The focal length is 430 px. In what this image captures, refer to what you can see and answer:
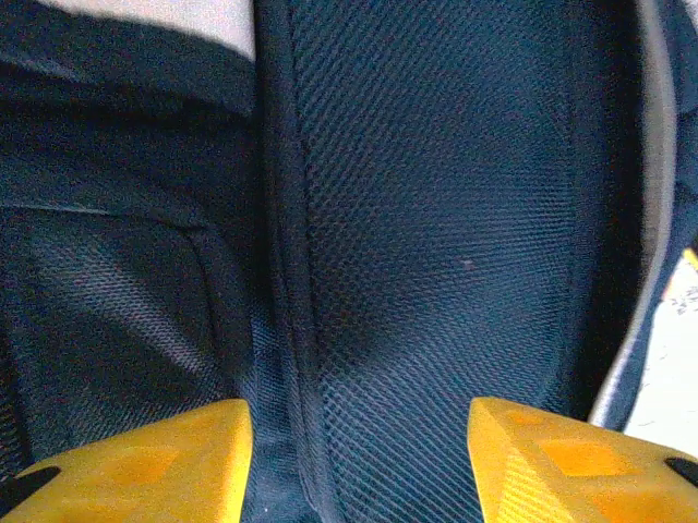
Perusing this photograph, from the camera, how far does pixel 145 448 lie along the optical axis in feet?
0.233

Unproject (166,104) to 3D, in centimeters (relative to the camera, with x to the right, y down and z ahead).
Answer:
(-3.8, -3.2, 8.5)

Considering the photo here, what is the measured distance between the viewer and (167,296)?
0.299 feet

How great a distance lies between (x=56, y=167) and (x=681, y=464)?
116 millimetres

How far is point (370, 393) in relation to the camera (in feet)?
0.340

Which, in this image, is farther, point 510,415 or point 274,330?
point 274,330

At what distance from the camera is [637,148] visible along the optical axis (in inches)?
5.48

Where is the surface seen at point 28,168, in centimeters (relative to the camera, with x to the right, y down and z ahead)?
(-6.0, -1.7, 7.8)

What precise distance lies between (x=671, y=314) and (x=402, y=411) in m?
0.372

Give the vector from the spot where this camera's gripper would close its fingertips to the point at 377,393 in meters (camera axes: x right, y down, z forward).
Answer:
(0.004, -0.002, 0.010)

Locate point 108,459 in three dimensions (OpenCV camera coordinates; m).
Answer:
(-0.039, 0.032, 0.067)

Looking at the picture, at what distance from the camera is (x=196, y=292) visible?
9.4cm

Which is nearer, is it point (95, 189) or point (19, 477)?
point (19, 477)

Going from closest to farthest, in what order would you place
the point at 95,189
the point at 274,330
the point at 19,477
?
the point at 19,477
the point at 95,189
the point at 274,330

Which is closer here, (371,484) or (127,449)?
(127,449)

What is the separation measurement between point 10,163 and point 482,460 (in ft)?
0.348

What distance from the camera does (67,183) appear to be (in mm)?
81

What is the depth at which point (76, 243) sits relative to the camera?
0.277 ft

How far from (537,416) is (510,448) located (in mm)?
12

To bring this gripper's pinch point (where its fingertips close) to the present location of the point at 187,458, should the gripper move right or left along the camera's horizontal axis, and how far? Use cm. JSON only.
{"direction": "left", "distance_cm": 2.8}

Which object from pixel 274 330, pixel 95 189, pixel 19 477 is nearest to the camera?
pixel 19 477

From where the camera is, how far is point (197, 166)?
92mm

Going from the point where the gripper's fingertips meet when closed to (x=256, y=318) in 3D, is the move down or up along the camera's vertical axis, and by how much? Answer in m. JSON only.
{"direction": "up", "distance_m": 0.021}

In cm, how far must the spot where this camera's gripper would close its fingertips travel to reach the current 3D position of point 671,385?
42.1

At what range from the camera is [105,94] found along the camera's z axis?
80 mm

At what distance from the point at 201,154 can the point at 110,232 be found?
0.081ft

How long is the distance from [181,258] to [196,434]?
0.037 metres
